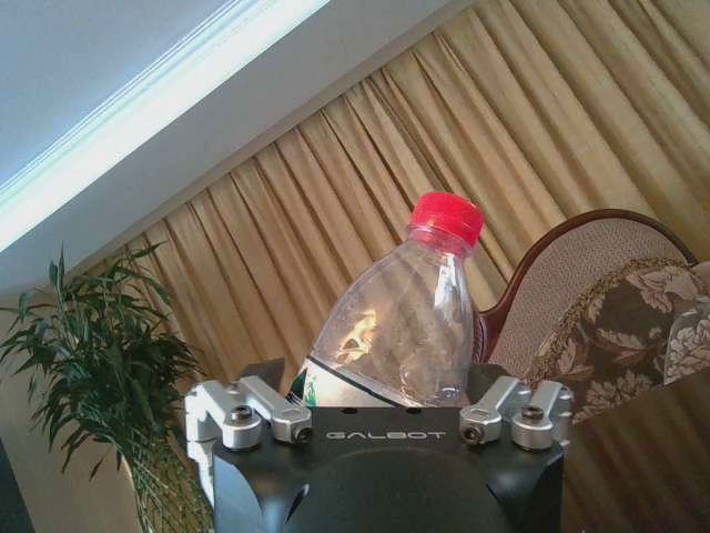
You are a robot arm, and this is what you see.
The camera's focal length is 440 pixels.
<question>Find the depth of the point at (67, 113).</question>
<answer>1.83 m.</answer>
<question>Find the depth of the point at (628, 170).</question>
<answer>2.05 m.</answer>
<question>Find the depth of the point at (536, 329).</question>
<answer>1.60 m.</answer>
